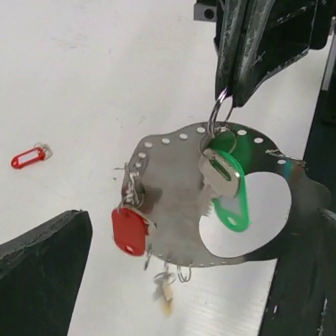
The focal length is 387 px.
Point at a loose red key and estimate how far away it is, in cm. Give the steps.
Pixel: (28, 158)
Edges: (12, 167), (49, 148)
Size in the image = √((49 - 12)² + (167 - 148)²) = 42 px
True size ≈ 5.5 cm
Depth = focal length · true size / size in the image = 387 · 5.5 / 42 = 50.7 cm
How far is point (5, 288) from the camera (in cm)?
8.7
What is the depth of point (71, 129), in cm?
56.3
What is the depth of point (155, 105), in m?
0.575
